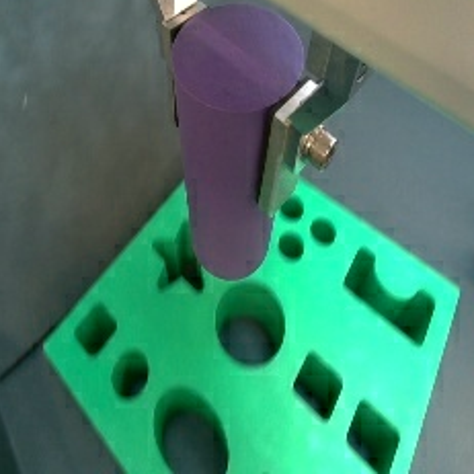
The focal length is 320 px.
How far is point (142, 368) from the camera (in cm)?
24.4
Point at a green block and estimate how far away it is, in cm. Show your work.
Pixel: (358, 327)
Edge pixels: (60, 328), (448, 328)
Size in pixels = 448 − 60 = 388 px
Real size ≈ 28.7 cm
Depth = focal length × real size ÷ size in pixels = 320 × 28.7 ÷ 388 = 23.7 cm
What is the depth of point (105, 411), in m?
0.213
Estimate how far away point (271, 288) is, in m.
0.252
